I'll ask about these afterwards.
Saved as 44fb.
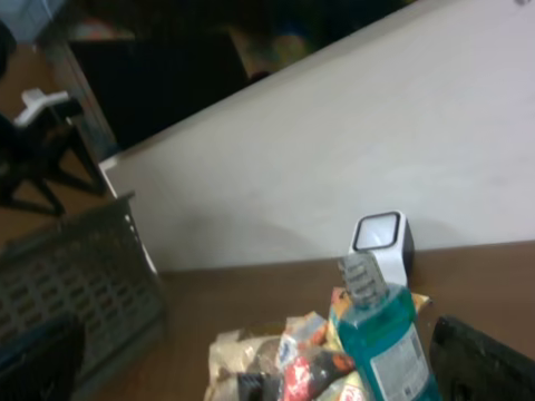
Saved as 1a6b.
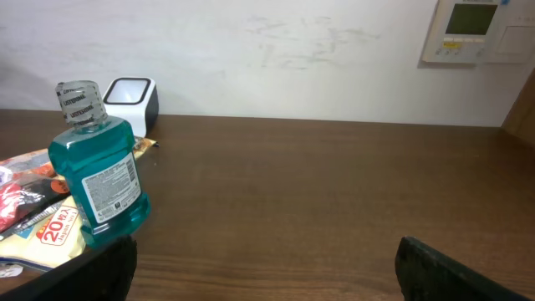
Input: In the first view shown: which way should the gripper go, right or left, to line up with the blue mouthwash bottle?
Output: right
